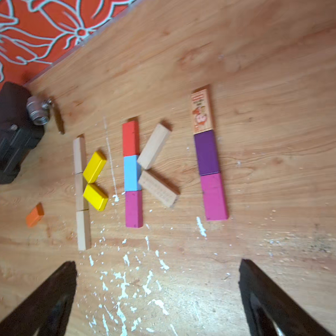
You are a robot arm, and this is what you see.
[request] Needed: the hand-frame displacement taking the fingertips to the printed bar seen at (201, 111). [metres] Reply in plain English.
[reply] Move 0.063m right, 0.027m up and 0.228m forward.
